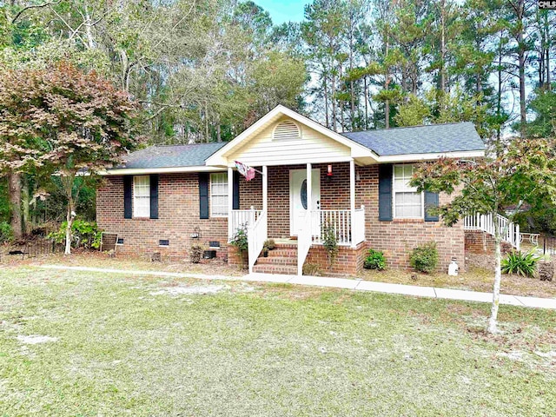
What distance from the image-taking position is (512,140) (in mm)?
4664

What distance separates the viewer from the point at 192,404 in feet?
9.69

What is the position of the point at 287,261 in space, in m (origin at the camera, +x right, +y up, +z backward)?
(0.23, -1.36, -8.89)

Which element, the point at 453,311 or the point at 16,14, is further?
the point at 16,14

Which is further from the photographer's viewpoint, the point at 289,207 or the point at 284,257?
the point at 289,207

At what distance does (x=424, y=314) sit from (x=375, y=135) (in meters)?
6.79

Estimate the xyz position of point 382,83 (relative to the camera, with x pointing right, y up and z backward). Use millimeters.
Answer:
(7854, 9353, -26188)

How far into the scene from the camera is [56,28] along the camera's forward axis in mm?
18438

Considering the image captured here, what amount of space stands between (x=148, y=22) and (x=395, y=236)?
15.3 m

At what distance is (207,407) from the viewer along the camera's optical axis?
9.52ft

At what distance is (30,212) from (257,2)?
77.0ft

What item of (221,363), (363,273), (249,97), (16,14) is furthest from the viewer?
(249,97)

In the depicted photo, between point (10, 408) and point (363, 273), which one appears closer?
point (10, 408)

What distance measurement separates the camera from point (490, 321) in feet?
15.5

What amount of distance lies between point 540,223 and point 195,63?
67.2 ft

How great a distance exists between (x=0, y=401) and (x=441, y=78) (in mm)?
26550

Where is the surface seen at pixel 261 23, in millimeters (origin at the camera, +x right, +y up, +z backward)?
(-1368, 14908, -28188)

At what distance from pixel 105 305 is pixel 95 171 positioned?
629 centimetres

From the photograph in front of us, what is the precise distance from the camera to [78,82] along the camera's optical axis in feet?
33.7

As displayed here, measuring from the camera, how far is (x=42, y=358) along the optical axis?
3805mm

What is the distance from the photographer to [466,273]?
8.96m

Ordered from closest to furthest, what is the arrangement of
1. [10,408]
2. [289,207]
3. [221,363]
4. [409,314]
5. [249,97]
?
[10,408]
[221,363]
[409,314]
[289,207]
[249,97]

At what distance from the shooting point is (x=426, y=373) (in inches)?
138
